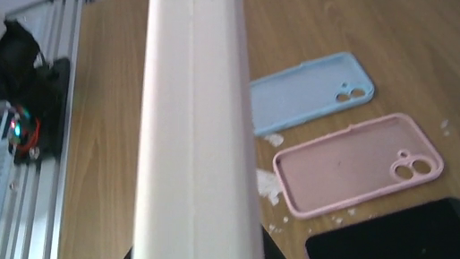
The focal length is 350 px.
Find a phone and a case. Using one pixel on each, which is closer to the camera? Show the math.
Phone: pixel (421, 252), depth: about 29.2 cm
Case: pixel (380, 156), depth: about 35.4 cm
Compare the depths: 29.2 < 35.4
Closer to the camera: phone
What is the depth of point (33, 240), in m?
0.417
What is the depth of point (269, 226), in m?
0.349
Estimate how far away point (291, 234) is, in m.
0.339
